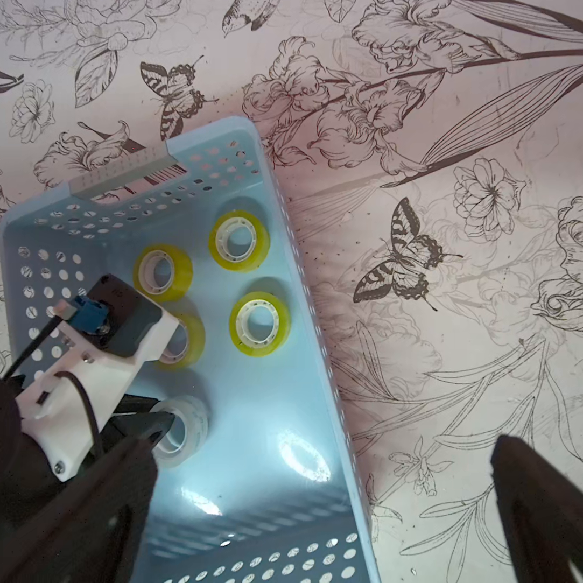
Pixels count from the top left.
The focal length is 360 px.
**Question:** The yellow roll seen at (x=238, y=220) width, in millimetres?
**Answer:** 52 millimetres

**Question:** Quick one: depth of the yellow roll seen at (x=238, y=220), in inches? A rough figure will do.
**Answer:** 12 inches

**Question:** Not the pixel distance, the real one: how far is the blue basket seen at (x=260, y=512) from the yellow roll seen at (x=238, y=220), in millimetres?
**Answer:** 222 millimetres

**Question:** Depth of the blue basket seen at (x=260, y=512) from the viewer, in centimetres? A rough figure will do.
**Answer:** 29 centimetres

